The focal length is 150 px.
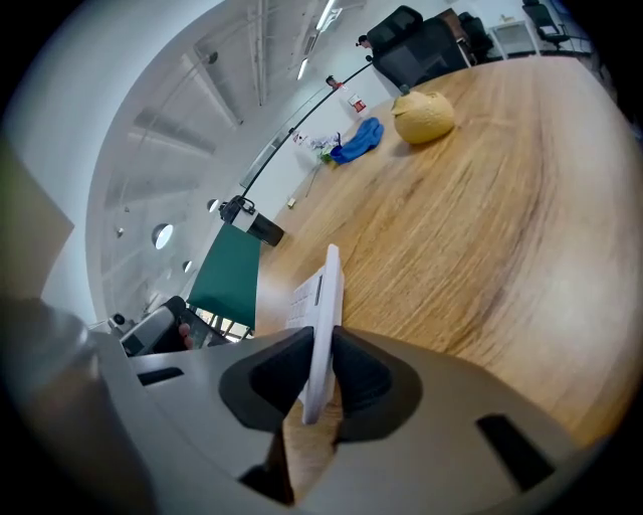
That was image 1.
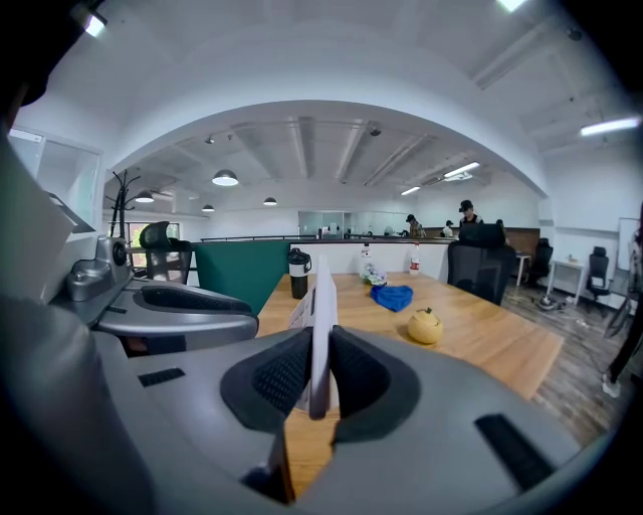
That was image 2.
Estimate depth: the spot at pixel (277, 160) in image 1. 69.4 cm
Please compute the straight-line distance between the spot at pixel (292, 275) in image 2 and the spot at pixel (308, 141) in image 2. 417.4 cm
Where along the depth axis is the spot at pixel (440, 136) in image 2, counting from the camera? 109.5 cm
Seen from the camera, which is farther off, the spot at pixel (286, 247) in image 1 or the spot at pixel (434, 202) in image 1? the spot at pixel (286, 247) in image 1
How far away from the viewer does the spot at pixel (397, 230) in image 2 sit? 587.7 cm
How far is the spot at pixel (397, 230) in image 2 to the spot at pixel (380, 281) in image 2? 591.3 cm
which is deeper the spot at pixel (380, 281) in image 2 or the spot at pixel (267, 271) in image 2 the spot at pixel (267, 271) in image 2
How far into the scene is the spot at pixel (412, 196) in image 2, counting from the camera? 553.6 cm
